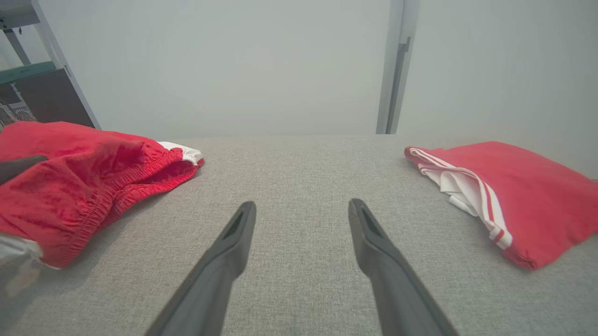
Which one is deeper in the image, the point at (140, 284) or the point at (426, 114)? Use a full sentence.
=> Of the point at (426, 114) and the point at (140, 284), the one with the larger depth is the point at (426, 114).
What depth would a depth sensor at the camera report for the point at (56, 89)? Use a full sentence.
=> From the viewpoint of this photo, the point at (56, 89) is 101.7cm away.
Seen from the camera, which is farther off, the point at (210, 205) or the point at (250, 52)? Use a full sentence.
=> Between the point at (210, 205) and the point at (250, 52), the one lying at greater depth is the point at (250, 52).
